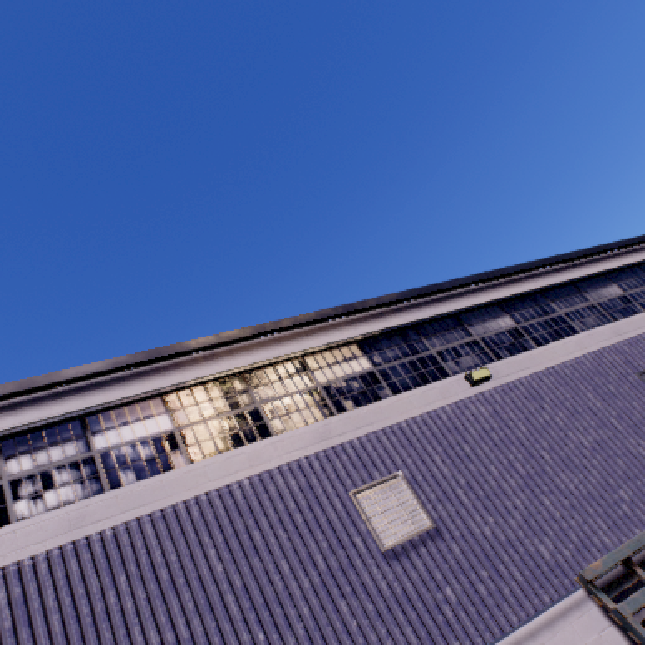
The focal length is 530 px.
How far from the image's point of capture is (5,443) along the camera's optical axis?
7482mm

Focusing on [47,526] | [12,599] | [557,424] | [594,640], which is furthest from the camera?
[557,424]

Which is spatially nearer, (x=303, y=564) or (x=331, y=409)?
(x=303, y=564)

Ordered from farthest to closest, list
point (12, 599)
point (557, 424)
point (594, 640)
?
point (557, 424), point (594, 640), point (12, 599)

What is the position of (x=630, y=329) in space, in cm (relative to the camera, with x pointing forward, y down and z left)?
(1260, 25, -710)

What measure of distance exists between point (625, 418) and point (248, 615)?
8.19m

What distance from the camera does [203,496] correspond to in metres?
7.46

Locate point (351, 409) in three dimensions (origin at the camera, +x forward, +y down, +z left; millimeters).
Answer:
(9343, 1594, -500)

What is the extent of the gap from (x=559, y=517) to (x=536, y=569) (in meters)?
1.11

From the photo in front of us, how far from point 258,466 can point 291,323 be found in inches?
120

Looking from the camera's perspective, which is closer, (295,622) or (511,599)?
(295,622)

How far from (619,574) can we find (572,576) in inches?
32.5

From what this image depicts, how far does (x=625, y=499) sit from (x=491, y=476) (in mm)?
2458

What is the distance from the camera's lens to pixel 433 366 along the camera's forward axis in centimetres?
1054

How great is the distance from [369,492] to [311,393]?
6.93 ft

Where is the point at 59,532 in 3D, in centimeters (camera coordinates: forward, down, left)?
(666, 279, 347)

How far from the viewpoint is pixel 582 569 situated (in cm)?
803

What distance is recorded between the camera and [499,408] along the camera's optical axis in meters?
9.97

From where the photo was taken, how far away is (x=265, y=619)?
21.3 feet

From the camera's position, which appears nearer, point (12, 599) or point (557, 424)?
point (12, 599)

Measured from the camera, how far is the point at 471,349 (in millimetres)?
11121

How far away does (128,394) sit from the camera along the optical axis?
8.35 meters

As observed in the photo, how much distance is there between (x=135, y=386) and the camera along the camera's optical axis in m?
8.48
